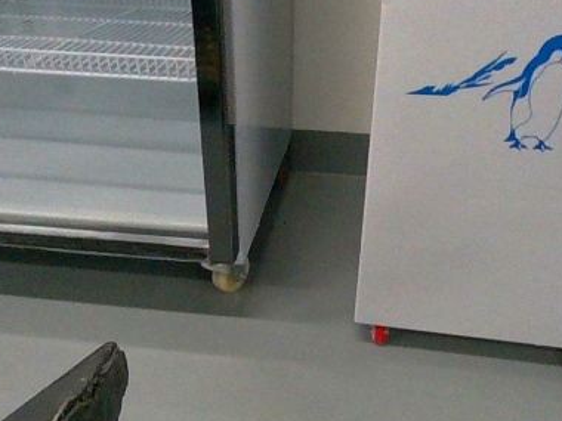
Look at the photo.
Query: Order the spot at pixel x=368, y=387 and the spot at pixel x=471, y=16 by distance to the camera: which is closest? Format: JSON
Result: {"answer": "spot at pixel x=471, y=16"}
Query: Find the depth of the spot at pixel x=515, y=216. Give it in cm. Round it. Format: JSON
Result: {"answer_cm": 69}
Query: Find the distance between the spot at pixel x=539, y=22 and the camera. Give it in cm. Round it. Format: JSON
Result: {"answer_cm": 59}
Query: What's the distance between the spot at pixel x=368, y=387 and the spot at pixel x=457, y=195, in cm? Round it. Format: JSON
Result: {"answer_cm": 29}
